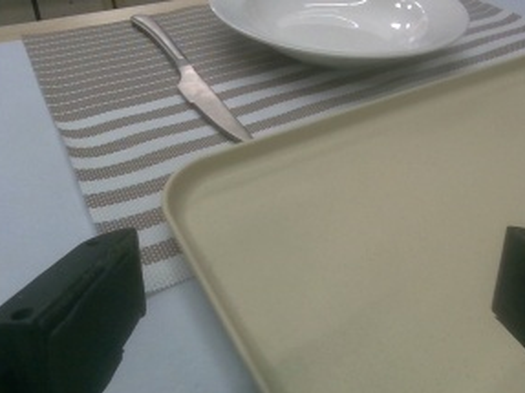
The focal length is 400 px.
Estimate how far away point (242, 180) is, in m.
0.218
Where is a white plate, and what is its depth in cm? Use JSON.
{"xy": [332, 31], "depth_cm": 35.1}
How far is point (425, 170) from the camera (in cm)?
23.2
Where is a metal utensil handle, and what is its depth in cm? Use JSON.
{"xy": [143, 22], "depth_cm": 35.2}
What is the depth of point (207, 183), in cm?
21.4
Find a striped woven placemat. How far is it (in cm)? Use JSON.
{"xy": [132, 130], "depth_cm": 24.9}
